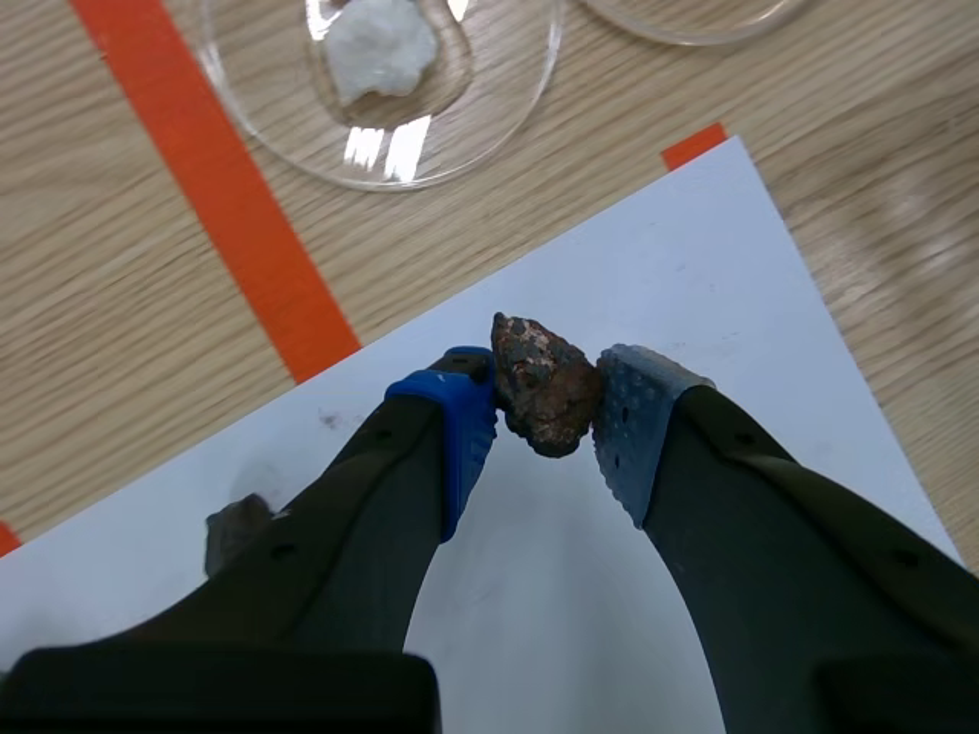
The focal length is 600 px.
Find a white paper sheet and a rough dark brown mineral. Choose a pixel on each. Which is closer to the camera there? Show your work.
White paper sheet: pixel (552, 626), depth ≈ 16.5 cm
Rough dark brown mineral: pixel (548, 386), depth ≈ 13.3 cm
Comparison: 13.3 < 16.5
Answer: rough dark brown mineral
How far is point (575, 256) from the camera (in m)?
0.162
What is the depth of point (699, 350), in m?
0.166
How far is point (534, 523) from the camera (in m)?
0.164
